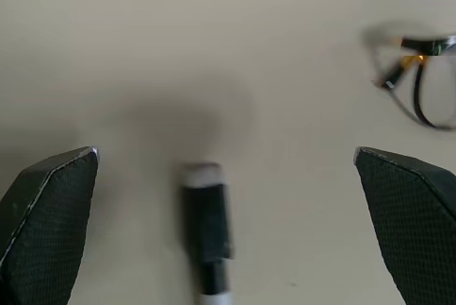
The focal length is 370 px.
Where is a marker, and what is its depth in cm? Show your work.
Pixel: (204, 196)
Edge pixels: (192, 260), (230, 256)
Apparent span = √((230 - 192)² + (260 - 256)²) = 38 px
Real span ≈ 1.3 cm
Depth = focal length · real span / apparent span = 370 · 1.3 / 38 = 12.7 cm
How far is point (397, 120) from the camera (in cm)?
16.2
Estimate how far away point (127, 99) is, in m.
0.12
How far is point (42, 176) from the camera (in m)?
0.07
